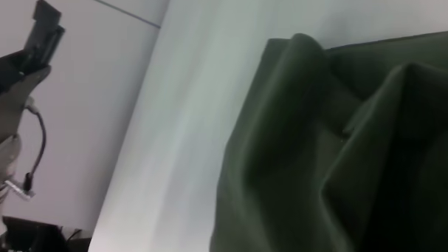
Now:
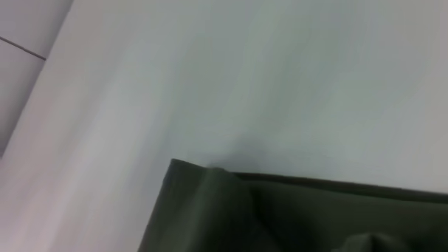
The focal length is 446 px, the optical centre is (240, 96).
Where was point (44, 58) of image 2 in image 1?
[159, 26]
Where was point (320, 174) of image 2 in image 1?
[391, 39]
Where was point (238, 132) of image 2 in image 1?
[320, 30]
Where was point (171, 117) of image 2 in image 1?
[263, 36]
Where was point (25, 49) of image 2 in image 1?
[143, 19]
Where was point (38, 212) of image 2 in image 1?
[165, 142]
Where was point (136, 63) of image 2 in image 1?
[232, 4]
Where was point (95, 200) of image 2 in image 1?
[209, 119]
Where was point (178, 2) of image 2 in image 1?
out of view
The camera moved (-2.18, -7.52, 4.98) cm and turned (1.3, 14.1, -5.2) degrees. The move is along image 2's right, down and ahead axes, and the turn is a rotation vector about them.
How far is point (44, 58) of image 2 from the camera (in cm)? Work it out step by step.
In image 1: (159, 26)
Lens distortion: small
Without the rotation = (159, 26) rotated by (-1.3, -14.1, 5.2) degrees = (45, 19)
Shift in y = 19 - 58 = -39 px
Pixels from centre = 19 - 96 = -77 px
Depth = (focal length · move down - pixels from centre · move ahead) / shift = (446 · (-7.52) - (-77) · 4.98) / (-39) = (-3353.92 - (-383.46)) / (-39) = -2970.46 / (-39) = 76.2 cm
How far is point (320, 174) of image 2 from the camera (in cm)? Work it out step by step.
In image 1: (391, 39)
Lens distortion: small
Without the rotation = (391, 39) rotated by (-1.3, -14.1, 5.2) degrees = (280, 60)
Shift in y = 60 - 174 = -114 px
Pixels from centre = 60 - 96 = -36 px
Depth = (focal length · move down - pixels from centre · move ahead) / shift = (446 · (-7.52) - (-36) · 4.98) / (-114) = (-3353.92 - (-179.28)) / (-114) = -3174.64 / (-114) = 27.8 cm
